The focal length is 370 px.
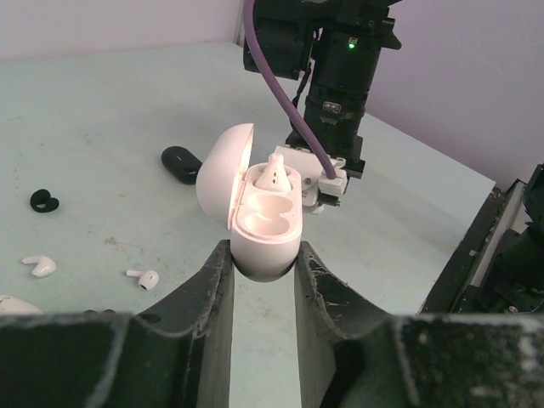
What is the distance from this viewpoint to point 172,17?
79.7 cm

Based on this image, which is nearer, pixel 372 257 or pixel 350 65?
pixel 350 65

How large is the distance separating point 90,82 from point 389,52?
0.575 meters

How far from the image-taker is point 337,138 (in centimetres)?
34.7

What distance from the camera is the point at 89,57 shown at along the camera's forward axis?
0.677m

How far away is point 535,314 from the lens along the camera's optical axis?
40.8 cm

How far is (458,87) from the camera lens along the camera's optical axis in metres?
0.697

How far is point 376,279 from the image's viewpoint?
408 millimetres

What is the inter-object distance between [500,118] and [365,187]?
337 millimetres

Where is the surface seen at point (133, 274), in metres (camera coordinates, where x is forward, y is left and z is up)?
(0.335, 0.127, -0.064)

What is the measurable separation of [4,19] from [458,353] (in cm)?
76.1

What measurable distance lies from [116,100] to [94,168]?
18.7 centimetres

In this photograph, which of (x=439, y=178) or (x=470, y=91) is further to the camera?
(x=470, y=91)

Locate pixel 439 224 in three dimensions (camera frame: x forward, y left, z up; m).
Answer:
(0.521, -0.240, -0.030)

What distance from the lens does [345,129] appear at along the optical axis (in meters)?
0.345

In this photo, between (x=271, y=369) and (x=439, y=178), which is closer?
(x=271, y=369)

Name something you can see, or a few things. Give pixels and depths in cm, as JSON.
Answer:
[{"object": "empty well", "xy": [263, 224], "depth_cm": 12.5}]

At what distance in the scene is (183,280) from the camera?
34.7 cm
